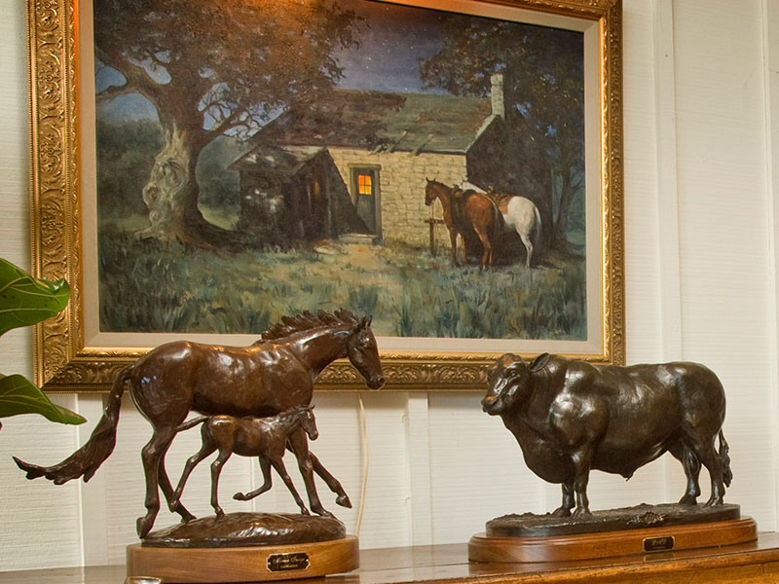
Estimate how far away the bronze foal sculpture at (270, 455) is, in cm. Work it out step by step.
Edge pixels: (179, 427), (316, 427)
Real size ≈ 26.2 cm
Size in pixels = 316 - 179 = 137 px
Focal length ≈ 1110 px
Depth = focal length × real size / size in pixels = 1110 × 26.2 / 137 = 212.3 cm
